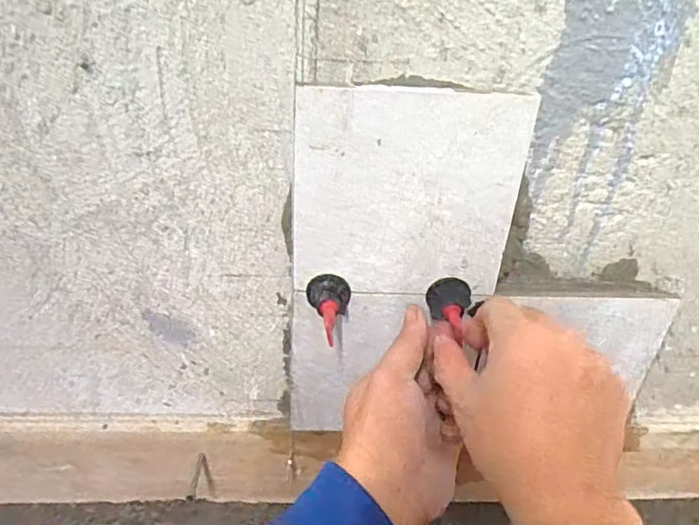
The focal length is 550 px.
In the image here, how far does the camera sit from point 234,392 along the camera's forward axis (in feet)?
1.56

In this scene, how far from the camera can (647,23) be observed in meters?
0.33

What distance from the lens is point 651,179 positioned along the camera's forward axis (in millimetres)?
387

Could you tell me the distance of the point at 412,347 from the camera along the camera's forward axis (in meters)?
0.36

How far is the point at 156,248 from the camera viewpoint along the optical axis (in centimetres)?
39.6

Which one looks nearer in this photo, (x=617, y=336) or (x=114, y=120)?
(x=114, y=120)

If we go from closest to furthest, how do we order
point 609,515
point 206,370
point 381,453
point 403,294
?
point 609,515, point 381,453, point 403,294, point 206,370

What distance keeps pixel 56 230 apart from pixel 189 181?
4.08 inches

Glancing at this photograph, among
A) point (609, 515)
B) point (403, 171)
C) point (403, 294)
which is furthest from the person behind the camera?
point (403, 294)

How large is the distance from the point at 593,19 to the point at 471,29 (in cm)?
7.3

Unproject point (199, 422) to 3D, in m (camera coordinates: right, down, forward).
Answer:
(-0.130, 0.139, 0.478)

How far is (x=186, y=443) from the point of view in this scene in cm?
47.9

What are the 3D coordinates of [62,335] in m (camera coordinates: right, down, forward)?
(-0.226, 0.058, 0.434)

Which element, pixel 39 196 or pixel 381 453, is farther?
pixel 39 196

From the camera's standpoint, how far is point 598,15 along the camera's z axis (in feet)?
1.07

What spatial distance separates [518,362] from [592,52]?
0.20 meters

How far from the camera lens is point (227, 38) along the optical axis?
12.75 inches

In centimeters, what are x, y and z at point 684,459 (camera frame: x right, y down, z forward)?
(31.8, 18.7, 52.3)

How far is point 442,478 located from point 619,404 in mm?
108

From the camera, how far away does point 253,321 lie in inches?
17.18

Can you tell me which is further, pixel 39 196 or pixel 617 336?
pixel 617 336

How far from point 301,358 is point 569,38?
289 millimetres

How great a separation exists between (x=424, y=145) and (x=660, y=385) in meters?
0.33
